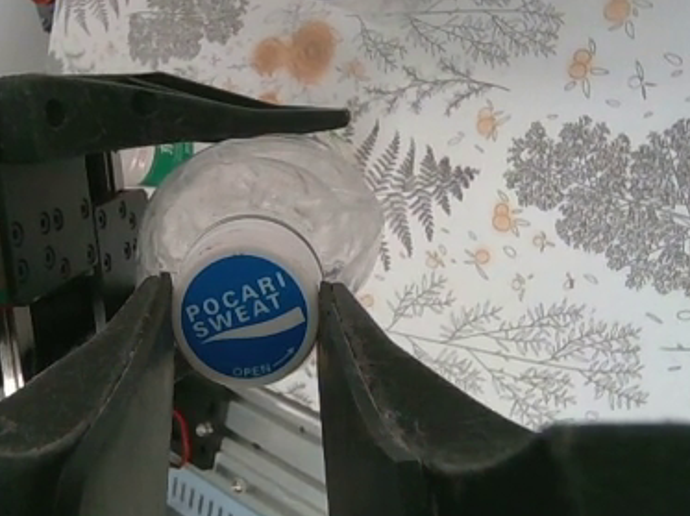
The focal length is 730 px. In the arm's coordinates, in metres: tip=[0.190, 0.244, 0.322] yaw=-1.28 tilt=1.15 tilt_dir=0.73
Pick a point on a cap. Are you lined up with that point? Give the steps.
Cap: pixel (248, 278)
Where the gripper would land, going straight down: (668, 283)
Gap right in the picture ≈ 0.010 m, ignoring height (the point only appears left of the landing spot because of the viewpoint)
Gap up in the picture ≈ 0.003 m
Picture right, in the arm's axes = (cos(yaw), sin(yaw)) = (cos(-1.28), sin(-1.28)) = (0.287, -0.958)
Picture up, in the arm's axes = (-sin(yaw), cos(yaw)) = (0.958, 0.287)
Move = gap right · picture right + gap up · picture up = 0.010 · (0.287, -0.958) + 0.003 · (0.958, 0.287) = (0.006, -0.009) m
Goal = tip + move = (0.190, 0.244) + (0.006, -0.009) = (0.196, 0.235) m
Distance to move = √(0.006² + (-0.009)²) = 0.011 m
Lined up (within 0.02 m)? 0.011 < 0.02, so yes
